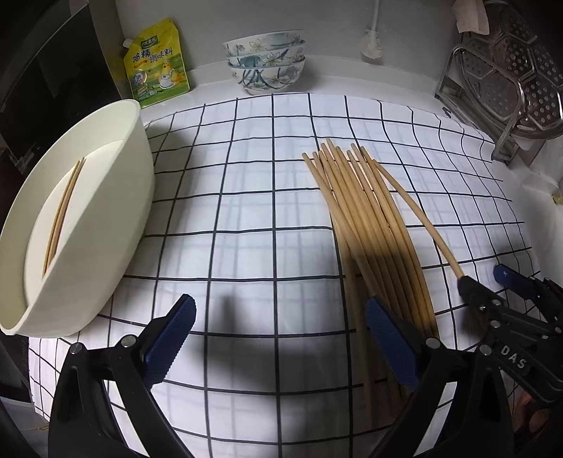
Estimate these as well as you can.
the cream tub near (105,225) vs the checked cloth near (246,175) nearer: cream tub
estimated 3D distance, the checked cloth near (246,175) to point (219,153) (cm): 5.0
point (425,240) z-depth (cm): 15.8
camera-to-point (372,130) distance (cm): 22.7
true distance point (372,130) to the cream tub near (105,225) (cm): 28.5
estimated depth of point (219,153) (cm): 21.2
